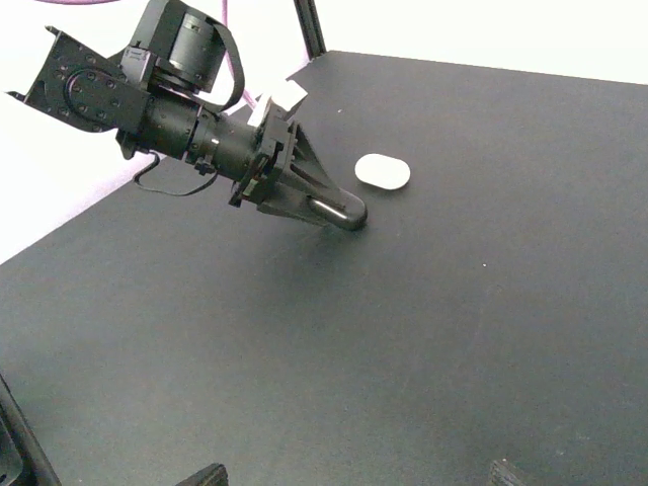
Input: Estimate depth: the spot at pixel [584, 183]. I need it in centimeters.
Output: Around 43 cm.
Input: am i right that the spot at pixel [482, 366] is further from camera than the spot at pixel [388, 90]
True or false?
Output: False.
Input: i need the depth for the spot at pixel [530, 379]
I need it in centimeters.
Output: Around 30 cm.
Input: Less than 20 cm from the camera: is that where the spot at pixel [312, 452] is? True or false?
Output: False.
